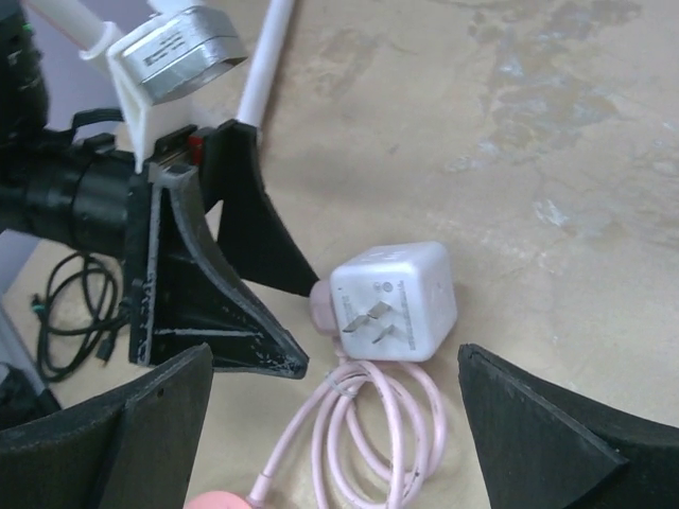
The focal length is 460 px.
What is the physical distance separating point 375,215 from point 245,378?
16.5cm

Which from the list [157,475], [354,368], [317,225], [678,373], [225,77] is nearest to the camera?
[157,475]

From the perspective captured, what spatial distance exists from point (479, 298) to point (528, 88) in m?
0.164

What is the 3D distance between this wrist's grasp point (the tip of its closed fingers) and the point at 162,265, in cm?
9.8

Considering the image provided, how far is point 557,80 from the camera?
12.91 inches

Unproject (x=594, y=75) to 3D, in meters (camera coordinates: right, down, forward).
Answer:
(0.175, -0.123, 0.315)

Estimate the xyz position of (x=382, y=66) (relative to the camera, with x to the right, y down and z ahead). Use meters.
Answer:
(0.040, -0.174, 0.427)

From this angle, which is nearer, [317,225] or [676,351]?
[676,351]

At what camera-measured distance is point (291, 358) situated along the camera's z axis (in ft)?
0.760

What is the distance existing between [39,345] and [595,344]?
57.0 centimetres

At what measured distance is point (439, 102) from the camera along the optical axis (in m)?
0.375

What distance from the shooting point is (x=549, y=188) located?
300mm

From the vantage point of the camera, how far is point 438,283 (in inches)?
9.99

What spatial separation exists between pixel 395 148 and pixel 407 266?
0.548 ft

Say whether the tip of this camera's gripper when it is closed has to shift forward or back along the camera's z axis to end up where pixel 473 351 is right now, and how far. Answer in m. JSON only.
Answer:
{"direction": "back", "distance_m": 0.018}

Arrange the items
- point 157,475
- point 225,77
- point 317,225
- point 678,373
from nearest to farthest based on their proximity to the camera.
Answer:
point 157,475, point 678,373, point 317,225, point 225,77

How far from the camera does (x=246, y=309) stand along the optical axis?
0.218 m

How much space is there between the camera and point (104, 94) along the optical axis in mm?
661

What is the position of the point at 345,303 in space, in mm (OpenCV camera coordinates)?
(3, 28, 260)

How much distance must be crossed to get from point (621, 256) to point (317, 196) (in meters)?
0.235

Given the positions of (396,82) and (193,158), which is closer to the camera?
(193,158)

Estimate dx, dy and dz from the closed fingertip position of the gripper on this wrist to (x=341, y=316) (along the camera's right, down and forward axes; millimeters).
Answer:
(2, 7, 115)

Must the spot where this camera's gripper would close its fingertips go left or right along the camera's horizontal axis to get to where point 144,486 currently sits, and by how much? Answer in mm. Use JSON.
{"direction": "left", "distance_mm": 38}

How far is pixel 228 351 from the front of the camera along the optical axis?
230mm

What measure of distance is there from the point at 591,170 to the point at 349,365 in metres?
0.197

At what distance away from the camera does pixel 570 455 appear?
0.243ft

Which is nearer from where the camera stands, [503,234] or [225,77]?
[503,234]
